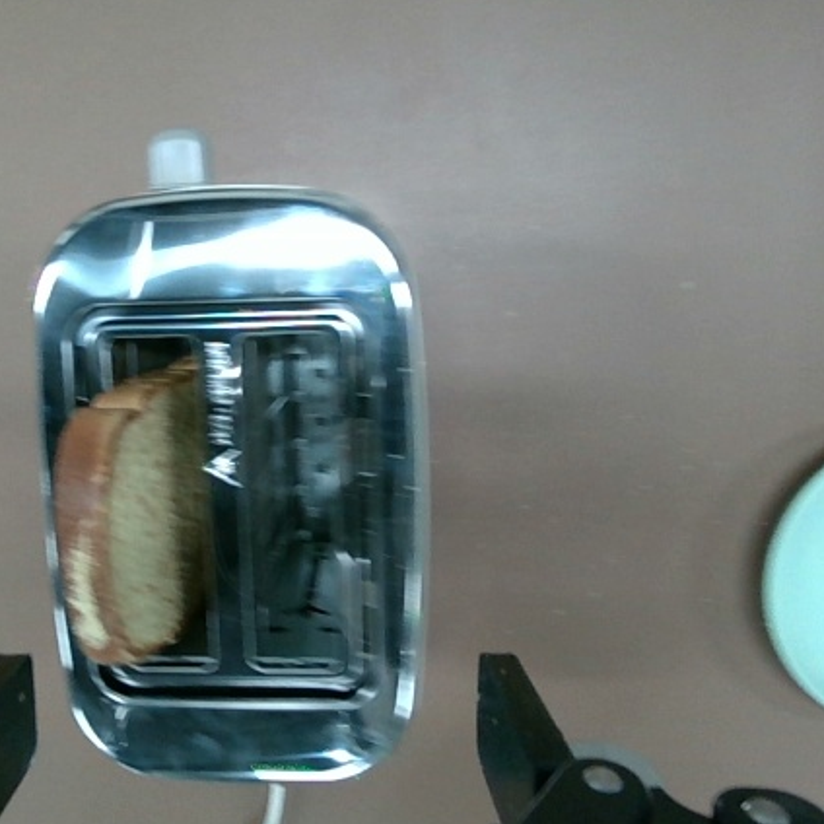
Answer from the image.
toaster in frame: 1.
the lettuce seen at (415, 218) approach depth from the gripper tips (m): Not in view.
